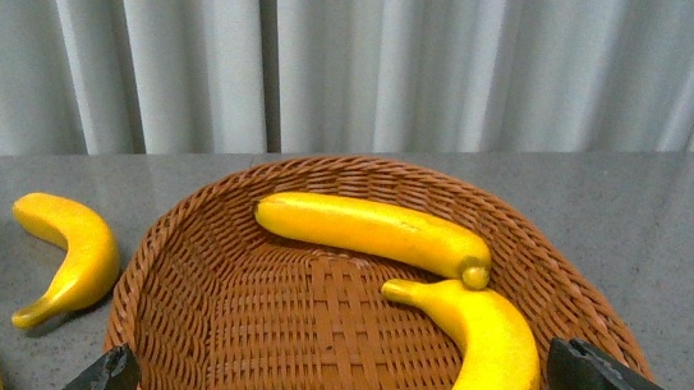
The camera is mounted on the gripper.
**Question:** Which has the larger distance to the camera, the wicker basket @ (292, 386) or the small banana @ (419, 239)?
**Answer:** The small banana

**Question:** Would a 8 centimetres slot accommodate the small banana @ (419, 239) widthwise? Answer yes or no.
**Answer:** Yes

